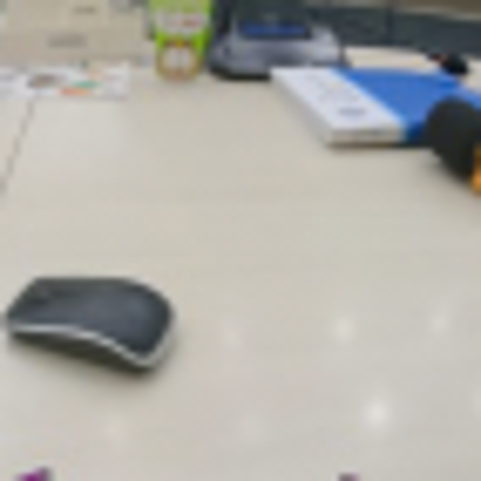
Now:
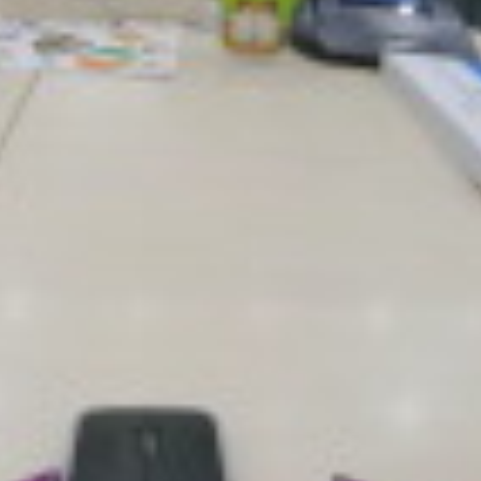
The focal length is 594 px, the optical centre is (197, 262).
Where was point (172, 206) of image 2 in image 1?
[128, 165]
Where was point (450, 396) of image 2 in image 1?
[286, 239]
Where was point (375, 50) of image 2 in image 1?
[267, 69]
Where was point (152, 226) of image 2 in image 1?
[116, 175]
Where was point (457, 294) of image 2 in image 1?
[298, 197]
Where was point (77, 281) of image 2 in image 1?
[76, 201]
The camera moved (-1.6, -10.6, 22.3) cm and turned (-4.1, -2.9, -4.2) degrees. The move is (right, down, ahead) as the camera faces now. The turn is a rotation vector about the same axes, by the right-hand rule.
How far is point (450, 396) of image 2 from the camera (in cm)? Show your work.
Same point in image 1: (286, 239)
Lens distortion: too large to triangulate
Depth ≈ 24.5 cm
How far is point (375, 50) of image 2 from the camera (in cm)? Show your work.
Same point in image 1: (267, 69)
Lens distortion: too large to triangulate
Depth ≈ 51.6 cm
